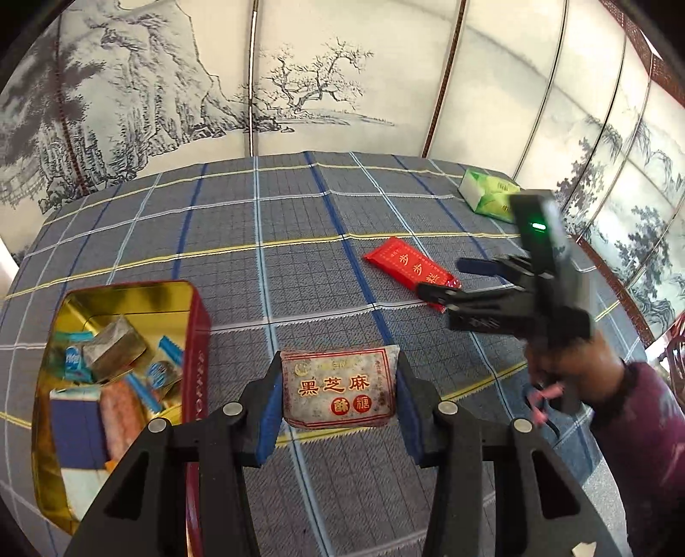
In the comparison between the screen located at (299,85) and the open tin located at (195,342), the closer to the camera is the open tin.
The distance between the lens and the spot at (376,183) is 44.1 centimetres.
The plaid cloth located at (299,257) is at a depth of 29.9 centimetres.
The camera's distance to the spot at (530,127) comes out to 64.8 centimetres.
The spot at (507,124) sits 63.5 centimetres from the camera.
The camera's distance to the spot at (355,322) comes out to 25.3 centimetres.
